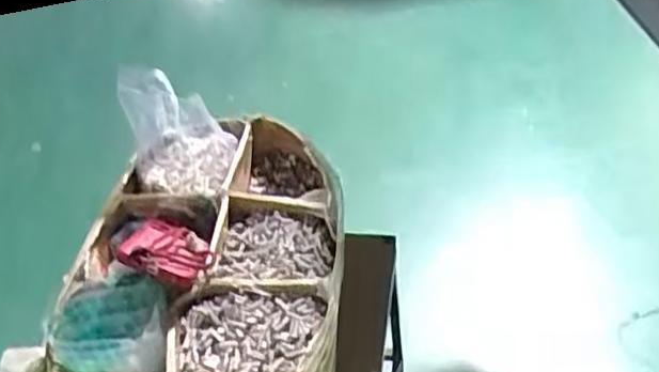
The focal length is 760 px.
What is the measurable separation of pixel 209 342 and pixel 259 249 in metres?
0.12

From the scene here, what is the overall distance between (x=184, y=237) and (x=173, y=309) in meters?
0.08

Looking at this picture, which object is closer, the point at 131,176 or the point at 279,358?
the point at 279,358

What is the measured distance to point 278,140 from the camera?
1.02m

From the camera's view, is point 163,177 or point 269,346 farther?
point 163,177

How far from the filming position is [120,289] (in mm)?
773

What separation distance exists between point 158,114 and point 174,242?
177mm

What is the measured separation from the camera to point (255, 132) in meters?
1.03

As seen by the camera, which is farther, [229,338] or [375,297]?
[375,297]

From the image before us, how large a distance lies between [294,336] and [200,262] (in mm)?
135

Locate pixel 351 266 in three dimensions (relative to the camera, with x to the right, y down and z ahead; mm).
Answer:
(32, 114, 1069)

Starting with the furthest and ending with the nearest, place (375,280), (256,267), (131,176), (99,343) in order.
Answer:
(375,280), (131,176), (256,267), (99,343)

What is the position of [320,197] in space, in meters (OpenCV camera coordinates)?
(-0.010, 0.013, 0.871)

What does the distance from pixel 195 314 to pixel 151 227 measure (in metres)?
0.13

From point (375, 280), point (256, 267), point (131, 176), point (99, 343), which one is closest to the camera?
point (99, 343)

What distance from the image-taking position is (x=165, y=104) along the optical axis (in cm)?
91.4

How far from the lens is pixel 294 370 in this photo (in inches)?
28.85

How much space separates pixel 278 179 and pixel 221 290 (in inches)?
9.41

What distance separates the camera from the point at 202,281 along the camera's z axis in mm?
809

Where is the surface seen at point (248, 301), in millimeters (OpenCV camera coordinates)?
(-85, 121, 793)

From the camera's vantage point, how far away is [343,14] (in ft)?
5.78

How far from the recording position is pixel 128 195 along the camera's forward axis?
90.3cm

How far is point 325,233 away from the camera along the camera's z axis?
85.4 cm
